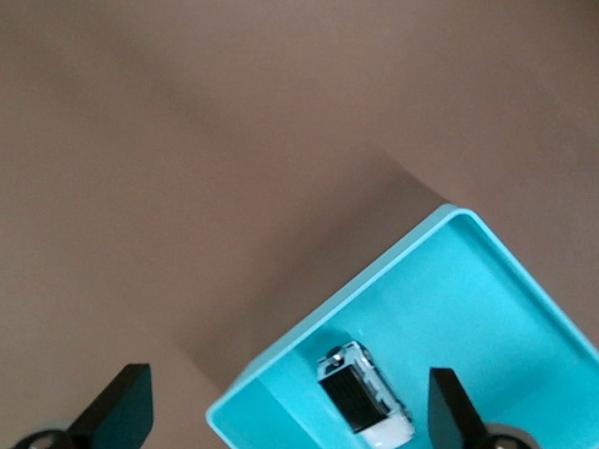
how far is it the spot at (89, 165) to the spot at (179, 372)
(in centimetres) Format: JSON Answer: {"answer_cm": 23}
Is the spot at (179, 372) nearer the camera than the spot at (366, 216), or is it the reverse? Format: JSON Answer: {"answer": "spot at (366, 216)"}
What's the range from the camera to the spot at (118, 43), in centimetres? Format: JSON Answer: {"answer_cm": 44}
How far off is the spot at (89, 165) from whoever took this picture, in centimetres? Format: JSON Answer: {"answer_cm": 47}
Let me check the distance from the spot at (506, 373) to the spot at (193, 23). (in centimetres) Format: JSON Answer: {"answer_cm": 44}
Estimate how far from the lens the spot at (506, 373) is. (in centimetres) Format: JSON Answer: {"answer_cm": 44}
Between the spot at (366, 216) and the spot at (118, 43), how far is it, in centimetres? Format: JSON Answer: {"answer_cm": 28}
